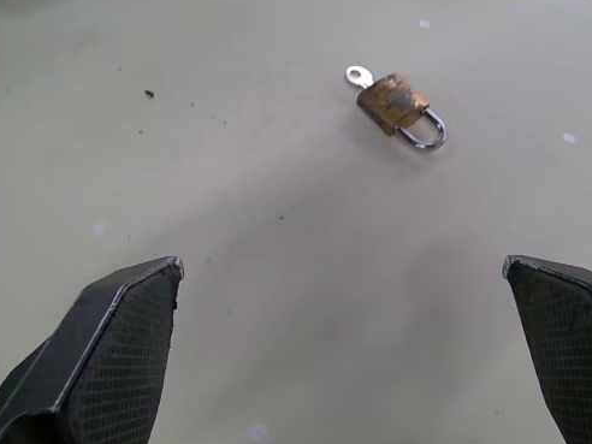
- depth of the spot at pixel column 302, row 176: 175 mm
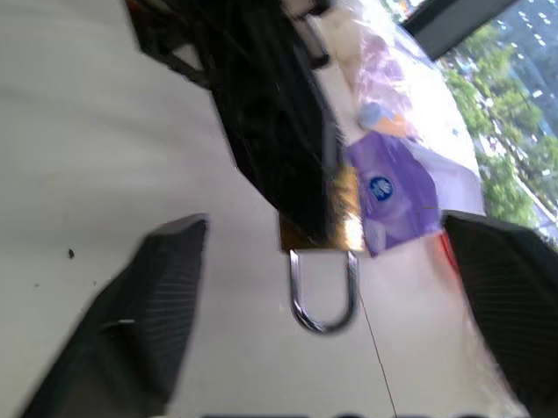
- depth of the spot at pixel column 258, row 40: 93 mm
